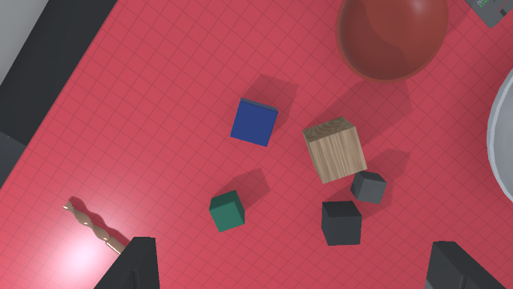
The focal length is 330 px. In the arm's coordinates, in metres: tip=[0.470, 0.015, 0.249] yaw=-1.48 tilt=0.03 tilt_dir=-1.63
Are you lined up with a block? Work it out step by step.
Block: at (254, 122)
Where the gripper would land: (264, 120)
Error right in the image ≈ -0.008 m
Error up in the image ≈ -0.001 m
Image right, in the arm's axes = (cos(yaw), sin(yaw)) = (cos(-1.48), sin(-1.48)) = (0.091, -0.996)
Image up, in the arm's axes = (-sin(yaw), cos(yaw)) = (0.996, 0.091)
Move = error right · image right + error up · image up = -0.008 · (0.091, -0.996) + (-0.001) · (0.996, 0.091) = (-0.002, 0.008) m
Goal = tip + move = (0.470, 0.015) + (-0.002, 0.008) = (0.468, 0.023) m
Length of the move = √((-0.002)² + 0.008²) = 0.008 m
Lined up (within 0.02 m)? 0.008 < 0.02, so yes
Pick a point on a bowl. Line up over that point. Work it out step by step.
Bowl: at (389, 37)
Where the gripper would land: (264, 120)
Error right in the image ≈ 0.107 m
Error up in the image ≈ 0.069 m
Image right, in the arm's axes = (cos(yaw), sin(yaw)) = (cos(-1.48), sin(-1.48)) = (0.091, -0.996)
Image up, in the arm's axes = (-sin(yaw), cos(yaw)) = (0.996, 0.091)
Move = error right · image right + error up · image up = 0.107 · (0.091, -0.996) + 0.069 · (0.996, 0.091) = (0.078, -0.100) m
Goal = tip + move = (0.470, 0.015) + (0.078, -0.100) = (0.548, -0.085) m
Length of the move = √(0.078² + (-0.100)²) = 0.127 m
Lined up already (within 0.02 m)? 0.127 ≥ 0.02, so no
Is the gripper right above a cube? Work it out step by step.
Cube: at (335, 149)
Where the gripper would land: (264, 120)
Error right in the image ≈ 0.058 m
Error up in the image ≈ -0.019 m
Image right, in the arm's axes = (cos(yaw), sin(yaw)) = (cos(-1.48), sin(-1.48)) = (0.091, -0.996)
Image up, in the arm's axes = (-sin(yaw), cos(yaw)) = (0.996, 0.091)
Move = error right · image right + error up · image up = 0.058 · (0.091, -0.996) + (-0.019) · (0.996, 0.091) = (-0.014, -0.059) m
Goal = tip + move = (0.470, 0.015) + (-0.014, -0.059) = (0.456, -0.044) m
Length of the move = √((-0.014)² + (-0.059)²) = 0.061 m
Lined up (within 0.02 m)? 0.061 ≥ 0.02, so no
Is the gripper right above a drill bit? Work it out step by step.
Drill bit: at (96, 229)
Where the gripper would land: (264, 120)
Error right in the image ≈ -0.164 m
Error up in the image ≈ -0.114 m
Image right, in the arm's axes = (cos(yaw), sin(yaw)) = (cos(-1.48), sin(-1.48)) = (0.091, -0.996)
Image up, in the arm's axes = (-sin(yaw), cos(yaw)) = (0.996, 0.091)
Move = error right · image right + error up · image up = -0.164 · (0.091, -0.996) + (-0.114) · (0.996, 0.091) = (-0.128, 0.153) m
Goal = tip + move = (0.470, 0.015) + (-0.128, 0.153) = (0.342, 0.168) m
Length of the move = √((-0.128)² + 0.153²) = 0.199 m
Lined up (within 0.02 m)? 0.199 ≥ 0.02, so no
